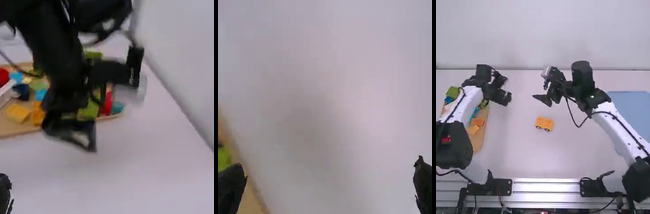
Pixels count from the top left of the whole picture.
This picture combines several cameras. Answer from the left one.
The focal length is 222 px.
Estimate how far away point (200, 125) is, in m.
0.602
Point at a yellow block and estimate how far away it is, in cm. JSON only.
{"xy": [18, 112], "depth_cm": 51.3}
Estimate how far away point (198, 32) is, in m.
0.566
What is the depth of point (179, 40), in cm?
64.1
